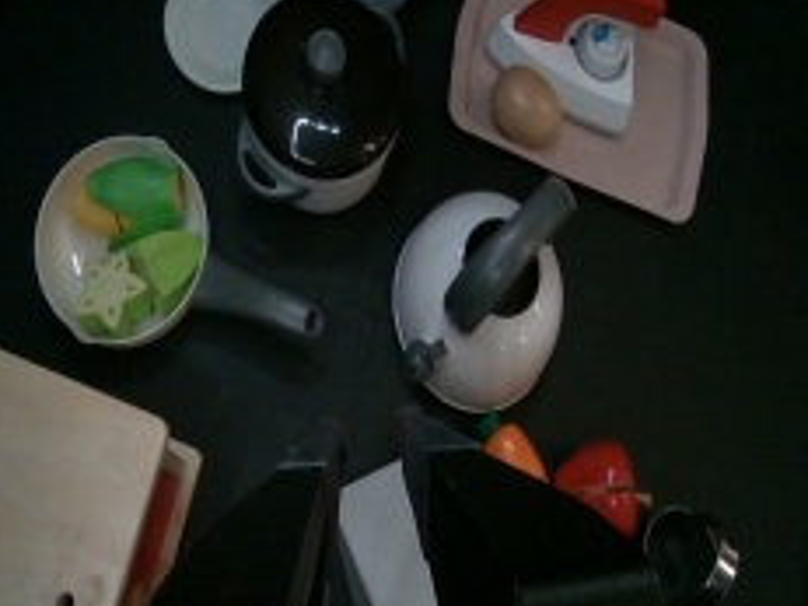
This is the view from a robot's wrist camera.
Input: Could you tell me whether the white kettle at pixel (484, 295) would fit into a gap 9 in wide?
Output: yep
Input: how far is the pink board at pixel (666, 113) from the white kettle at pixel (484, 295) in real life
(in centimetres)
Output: 28.0 cm
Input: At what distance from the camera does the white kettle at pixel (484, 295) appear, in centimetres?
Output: 30.1 cm
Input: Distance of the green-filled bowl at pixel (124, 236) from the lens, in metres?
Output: 0.372 m
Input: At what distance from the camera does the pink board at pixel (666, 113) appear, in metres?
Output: 0.460 m
